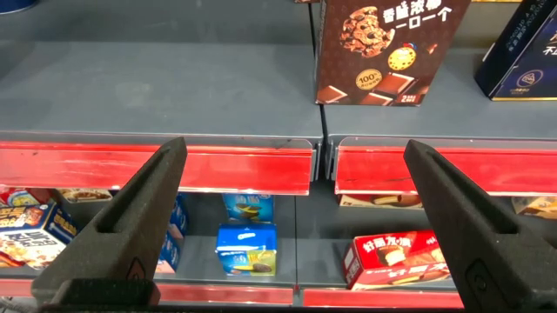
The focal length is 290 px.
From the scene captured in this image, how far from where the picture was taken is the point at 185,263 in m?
0.554

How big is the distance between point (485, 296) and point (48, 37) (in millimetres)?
439

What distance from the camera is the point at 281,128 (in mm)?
226

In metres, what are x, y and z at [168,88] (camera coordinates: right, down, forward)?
(-0.101, -0.062, 0.262)

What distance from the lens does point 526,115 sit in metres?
0.225

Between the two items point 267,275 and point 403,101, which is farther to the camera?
point 267,275

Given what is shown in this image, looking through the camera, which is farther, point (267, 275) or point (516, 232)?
point (267, 275)

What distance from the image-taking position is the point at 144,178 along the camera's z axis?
0.093 metres

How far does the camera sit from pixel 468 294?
84mm

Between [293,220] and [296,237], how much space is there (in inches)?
1.54

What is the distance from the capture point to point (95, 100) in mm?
253

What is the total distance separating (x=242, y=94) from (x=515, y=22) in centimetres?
21.7

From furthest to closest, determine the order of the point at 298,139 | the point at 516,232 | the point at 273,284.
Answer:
the point at 273,284 → the point at 298,139 → the point at 516,232

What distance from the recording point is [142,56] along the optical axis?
296mm

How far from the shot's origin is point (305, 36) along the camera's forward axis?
31.4 centimetres

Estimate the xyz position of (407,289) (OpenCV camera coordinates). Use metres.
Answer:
(0.235, 0.241, 0.509)

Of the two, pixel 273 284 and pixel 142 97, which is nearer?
pixel 142 97

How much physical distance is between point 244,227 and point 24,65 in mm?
376

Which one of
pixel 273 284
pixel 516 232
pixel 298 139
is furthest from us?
pixel 273 284

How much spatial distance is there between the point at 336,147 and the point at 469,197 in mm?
124

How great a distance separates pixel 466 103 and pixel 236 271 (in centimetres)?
46.3

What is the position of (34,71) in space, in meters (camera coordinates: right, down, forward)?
(-0.243, -0.084, 0.281)

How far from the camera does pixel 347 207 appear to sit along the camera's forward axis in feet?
2.062
